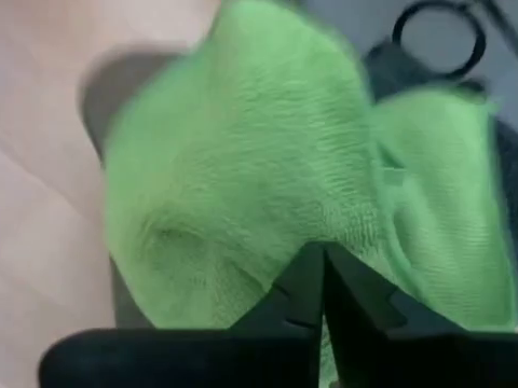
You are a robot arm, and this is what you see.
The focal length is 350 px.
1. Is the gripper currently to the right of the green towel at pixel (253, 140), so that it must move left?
Yes
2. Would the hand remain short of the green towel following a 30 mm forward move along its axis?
No
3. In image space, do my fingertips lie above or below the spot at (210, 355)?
In the frame, the fingertips are above the spot at (210, 355).
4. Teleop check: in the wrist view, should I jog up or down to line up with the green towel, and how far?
Shift 34 mm up to line up.
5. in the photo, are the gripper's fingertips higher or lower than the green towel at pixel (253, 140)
In the photo, the gripper's fingertips appear lower than the green towel at pixel (253, 140).
